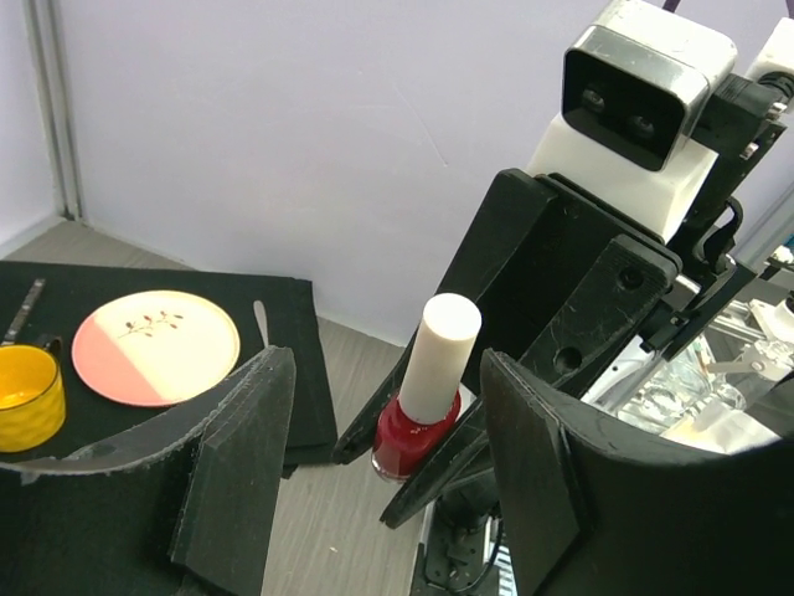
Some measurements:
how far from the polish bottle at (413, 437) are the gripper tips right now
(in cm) About 2.7cm.
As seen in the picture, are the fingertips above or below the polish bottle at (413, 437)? Above.
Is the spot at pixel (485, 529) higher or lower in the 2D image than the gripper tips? Lower.
